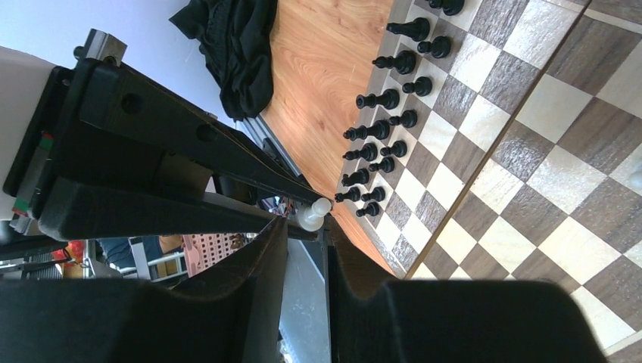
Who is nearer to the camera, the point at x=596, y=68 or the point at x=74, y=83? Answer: the point at x=74, y=83
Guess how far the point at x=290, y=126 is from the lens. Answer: 57.6cm
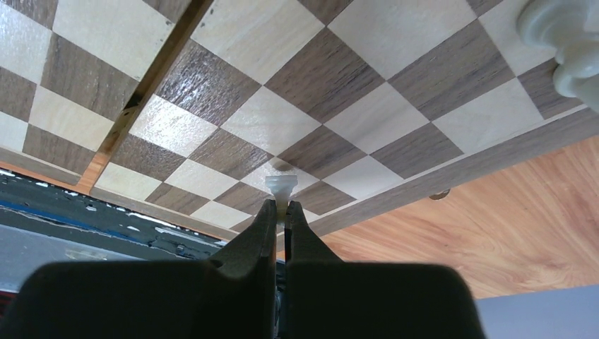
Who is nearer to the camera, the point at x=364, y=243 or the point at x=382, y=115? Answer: the point at x=382, y=115
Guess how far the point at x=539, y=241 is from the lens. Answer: 26.9cm
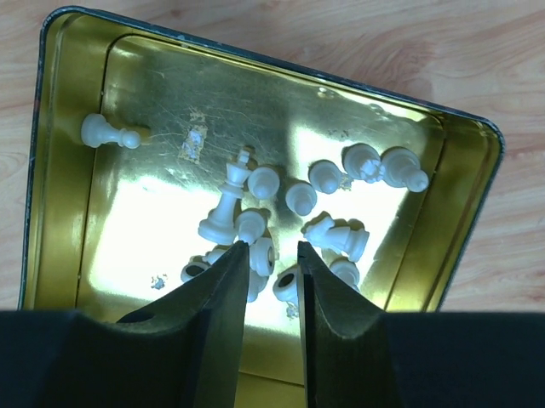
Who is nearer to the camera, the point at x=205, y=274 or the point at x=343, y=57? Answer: the point at x=205, y=274
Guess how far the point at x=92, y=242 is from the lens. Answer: 19.9cm
